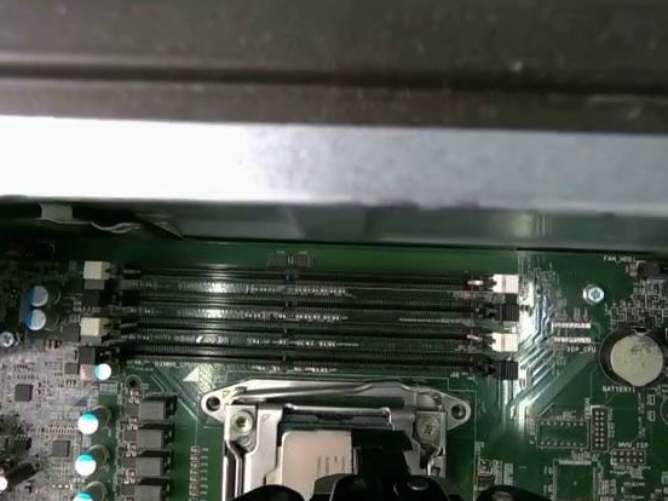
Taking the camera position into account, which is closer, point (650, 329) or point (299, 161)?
point (299, 161)

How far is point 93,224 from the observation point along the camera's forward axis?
164mm

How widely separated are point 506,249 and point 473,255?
0.044ft

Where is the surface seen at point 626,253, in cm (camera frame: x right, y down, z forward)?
(11.5, 0.1, 18.6)

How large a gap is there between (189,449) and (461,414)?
0.10m

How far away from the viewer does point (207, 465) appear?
0.18 m

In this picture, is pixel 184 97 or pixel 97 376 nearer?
pixel 184 97

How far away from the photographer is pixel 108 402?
186 millimetres

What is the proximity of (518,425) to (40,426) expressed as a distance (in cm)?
18.5

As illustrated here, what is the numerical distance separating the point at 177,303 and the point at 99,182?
15.4 centimetres

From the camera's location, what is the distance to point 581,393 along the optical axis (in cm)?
18.3

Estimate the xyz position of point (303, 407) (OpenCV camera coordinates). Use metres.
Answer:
(-0.011, 0.058, 0.179)

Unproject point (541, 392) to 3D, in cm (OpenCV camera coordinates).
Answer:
(8.0, 5.5, 18.3)

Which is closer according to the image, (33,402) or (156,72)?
(156,72)

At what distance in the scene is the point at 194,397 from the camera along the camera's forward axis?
0.18 meters

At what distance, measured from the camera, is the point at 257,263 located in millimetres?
187

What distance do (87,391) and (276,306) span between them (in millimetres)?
81

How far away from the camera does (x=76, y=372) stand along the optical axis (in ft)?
0.61

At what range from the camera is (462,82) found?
39 mm

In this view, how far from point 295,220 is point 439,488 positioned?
89mm

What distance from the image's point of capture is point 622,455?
7.12 inches
